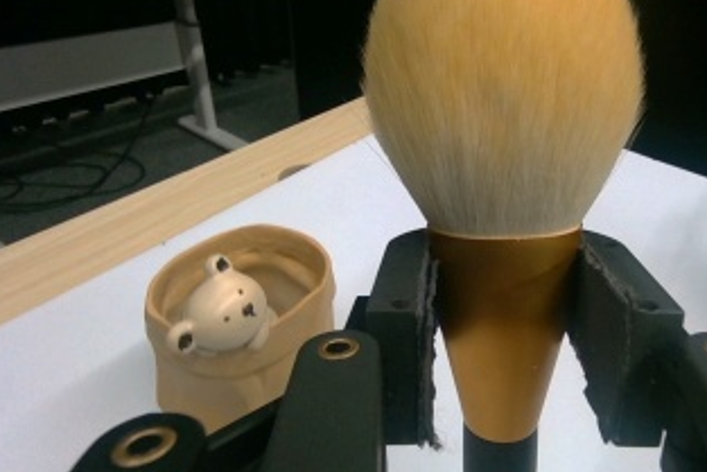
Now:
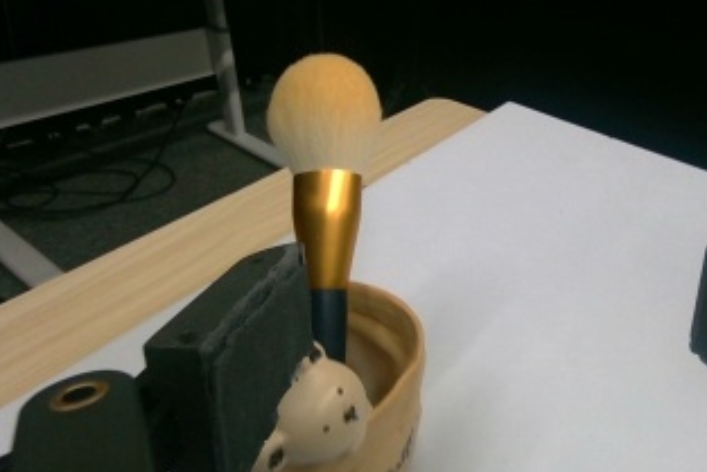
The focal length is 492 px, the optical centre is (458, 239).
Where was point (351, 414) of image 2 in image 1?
[249, 310]
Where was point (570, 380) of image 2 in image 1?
hidden
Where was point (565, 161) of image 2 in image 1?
hidden
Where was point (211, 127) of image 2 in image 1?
[181, 122]
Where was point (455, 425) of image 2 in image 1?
hidden
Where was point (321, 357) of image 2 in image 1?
[229, 268]
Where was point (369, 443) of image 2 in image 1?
[273, 345]
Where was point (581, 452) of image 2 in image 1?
hidden
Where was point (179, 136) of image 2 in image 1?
[149, 130]
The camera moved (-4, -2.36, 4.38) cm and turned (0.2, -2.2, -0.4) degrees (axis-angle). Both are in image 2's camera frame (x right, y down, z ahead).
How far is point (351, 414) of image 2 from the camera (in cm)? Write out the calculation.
Match in image 1: (249, 310)
Lens distortion: small
Corrected for the turn = (249, 310) rotated by (-0.2, 2.2, 0.4) degrees = (270, 309)
Disparity in y = 309 - 414 = -105 px
Pixels from centre = 309 - 239 = 70 px
Depth = (focal length · move down - pixels from centre · move ahead) / disparity = (492 · (-2.36) - 70 · 4.38) / (-105) = (-1161.12 - 306.6) / (-105) = -1467.72 / (-105) = 14.0 cm
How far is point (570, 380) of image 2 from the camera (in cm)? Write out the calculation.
Match in image 1: hidden, so can't triangulate
Depth ≈ 27.6 cm
